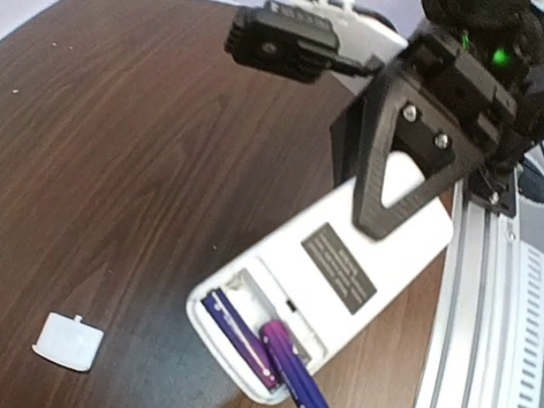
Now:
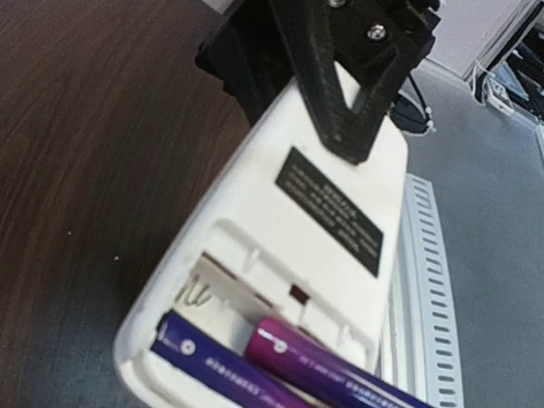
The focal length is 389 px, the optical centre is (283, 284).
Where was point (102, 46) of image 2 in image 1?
[258, 74]
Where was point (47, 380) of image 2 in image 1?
[173, 371]
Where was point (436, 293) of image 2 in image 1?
[528, 363]
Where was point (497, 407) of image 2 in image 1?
out of view
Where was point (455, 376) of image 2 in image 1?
out of view
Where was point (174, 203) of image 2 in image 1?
hidden
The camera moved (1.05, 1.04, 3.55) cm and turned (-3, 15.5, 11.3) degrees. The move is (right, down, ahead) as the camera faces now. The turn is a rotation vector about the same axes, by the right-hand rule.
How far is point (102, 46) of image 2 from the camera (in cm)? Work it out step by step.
Same point in image 1: (258, 74)
Lens distortion: too large to triangulate
Depth ≈ 34.6 cm
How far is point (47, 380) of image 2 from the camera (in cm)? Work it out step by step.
Same point in image 1: (173, 371)
Lens distortion: too large to triangulate
Depth ≈ 20.5 cm
